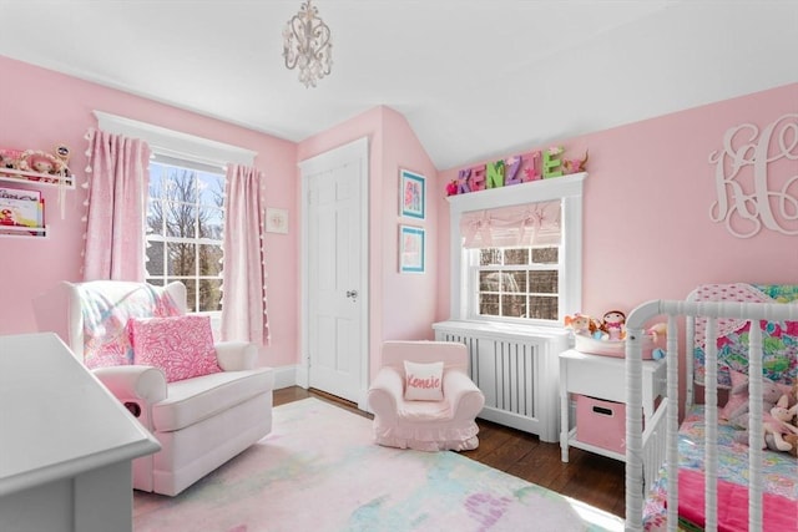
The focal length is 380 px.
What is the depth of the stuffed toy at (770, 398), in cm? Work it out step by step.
Edges: (730, 372), (791, 387)
True size ~ 28.8 cm
Size in pixels = sqrt((791 - 730)**2 + (387 - 372)**2) = 63 px
Depth = focal length * true size / size in pixels = 380 * 28.8 / 63 = 173.7 cm
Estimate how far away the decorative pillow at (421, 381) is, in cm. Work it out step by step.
Edges: (423, 362), (423, 401)
True size ~ 27.0 cm
Size in pixels = 401 - 362 = 39 px
Depth = focal length * true size / size in pixels = 380 * 27.0 / 39 = 263.1 cm
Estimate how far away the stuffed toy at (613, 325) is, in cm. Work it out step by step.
Edges: (613, 310), (613, 340)
True size ~ 19.4 cm
Size in pixels = 340 - 310 = 30 px
Depth = focal length * true size / size in pixels = 380 * 19.4 / 30 = 245.7 cm
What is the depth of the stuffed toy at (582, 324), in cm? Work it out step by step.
Edges: (563, 320), (599, 329)
True size ~ 24.0 cm
Size in pixels = sqrt((599 - 563)**2 + (329 - 320)**2) = 37 px
Depth = focal length * true size / size in pixels = 380 * 24.0 / 37 = 246.5 cm
